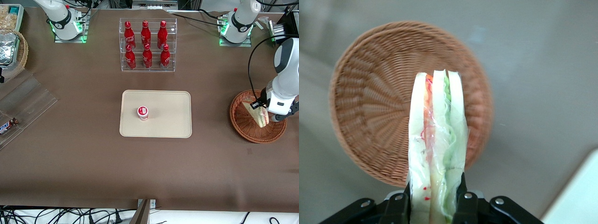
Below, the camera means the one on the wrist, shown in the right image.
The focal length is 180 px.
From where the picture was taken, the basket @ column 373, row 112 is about 36.9 cm away.
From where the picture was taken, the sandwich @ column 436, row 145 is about 14.1 cm away.
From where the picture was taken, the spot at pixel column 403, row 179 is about 34.2 cm away.
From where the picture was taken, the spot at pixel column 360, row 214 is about 9.7 cm away.
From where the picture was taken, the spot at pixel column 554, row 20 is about 31.7 cm away.
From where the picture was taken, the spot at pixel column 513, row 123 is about 35.4 cm away.
